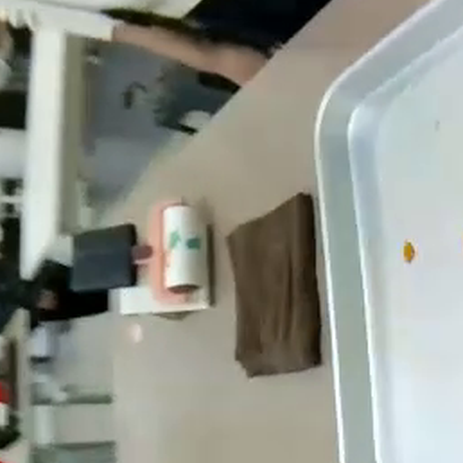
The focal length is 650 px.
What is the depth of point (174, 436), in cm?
90.9
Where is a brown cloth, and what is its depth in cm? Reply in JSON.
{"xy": [271, 246], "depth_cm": 65.4}
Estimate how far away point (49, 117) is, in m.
2.120
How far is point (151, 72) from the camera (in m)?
2.404
